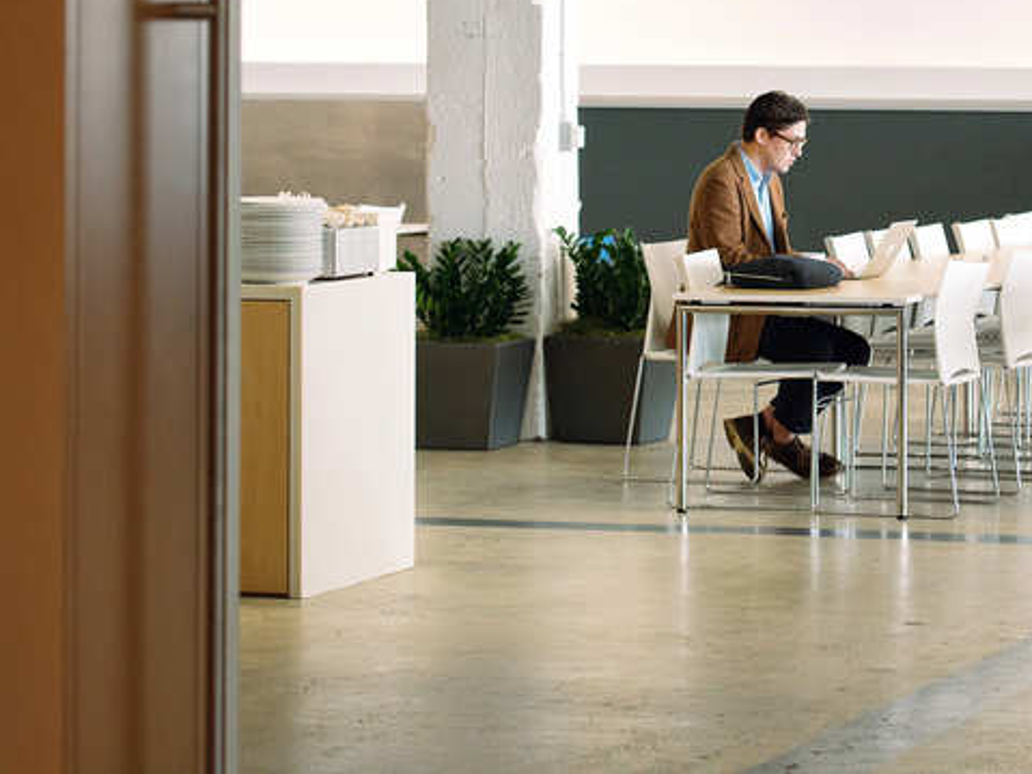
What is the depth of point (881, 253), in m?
15.001
